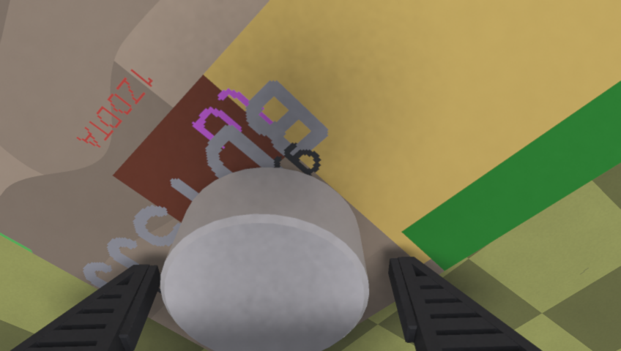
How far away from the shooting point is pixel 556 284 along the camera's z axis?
0.131 m

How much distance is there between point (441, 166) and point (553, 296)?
6.9 cm

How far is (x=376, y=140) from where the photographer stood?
10.2cm

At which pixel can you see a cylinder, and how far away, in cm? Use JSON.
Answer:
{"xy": [266, 265], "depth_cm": 9.3}

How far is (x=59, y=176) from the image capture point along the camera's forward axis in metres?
0.106

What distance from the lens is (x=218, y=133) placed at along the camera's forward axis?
0.100m

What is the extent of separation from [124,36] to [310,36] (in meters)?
0.041

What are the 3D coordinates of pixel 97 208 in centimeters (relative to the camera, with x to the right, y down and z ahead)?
(-6.0, 0.9, 11.2)

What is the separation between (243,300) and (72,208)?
5.6 centimetres

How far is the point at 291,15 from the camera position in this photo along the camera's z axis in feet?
0.282

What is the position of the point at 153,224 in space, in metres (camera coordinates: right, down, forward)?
(-0.045, 0.014, 0.115)

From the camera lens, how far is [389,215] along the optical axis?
0.375ft

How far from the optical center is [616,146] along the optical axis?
0.339ft

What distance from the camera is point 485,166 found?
10.6 cm

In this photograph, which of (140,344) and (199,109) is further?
(140,344)

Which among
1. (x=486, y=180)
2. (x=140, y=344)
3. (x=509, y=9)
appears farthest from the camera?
(x=140, y=344)

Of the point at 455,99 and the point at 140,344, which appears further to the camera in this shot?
the point at 140,344

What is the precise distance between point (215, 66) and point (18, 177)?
63 millimetres
